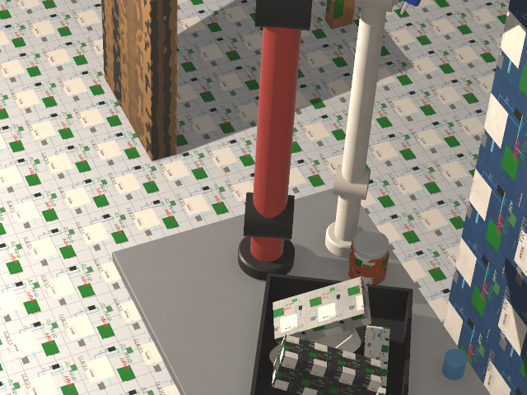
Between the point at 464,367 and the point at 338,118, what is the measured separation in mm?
1737

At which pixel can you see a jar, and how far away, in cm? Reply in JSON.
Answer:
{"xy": [369, 257], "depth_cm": 308.7}

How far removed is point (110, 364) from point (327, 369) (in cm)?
121.0

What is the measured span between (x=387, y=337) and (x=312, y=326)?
0.575ft

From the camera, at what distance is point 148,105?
4.292m

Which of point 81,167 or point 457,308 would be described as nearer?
point 457,308

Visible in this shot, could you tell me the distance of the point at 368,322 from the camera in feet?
9.567

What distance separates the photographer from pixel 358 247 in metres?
3.096

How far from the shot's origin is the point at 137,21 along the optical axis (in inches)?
163.91

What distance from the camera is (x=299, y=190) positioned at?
14.343ft

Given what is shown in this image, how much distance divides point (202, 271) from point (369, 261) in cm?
35.6

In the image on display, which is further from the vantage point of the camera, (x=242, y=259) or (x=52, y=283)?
(x=52, y=283)

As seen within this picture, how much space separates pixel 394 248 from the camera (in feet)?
13.867

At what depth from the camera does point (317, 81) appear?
471.9 centimetres

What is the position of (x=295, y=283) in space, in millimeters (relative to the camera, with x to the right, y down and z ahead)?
(65, 177, 3068)

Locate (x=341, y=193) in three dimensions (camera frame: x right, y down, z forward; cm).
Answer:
(16.1, -0.8, 309.0)

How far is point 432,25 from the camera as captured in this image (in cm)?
494.6

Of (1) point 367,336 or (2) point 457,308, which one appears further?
(2) point 457,308
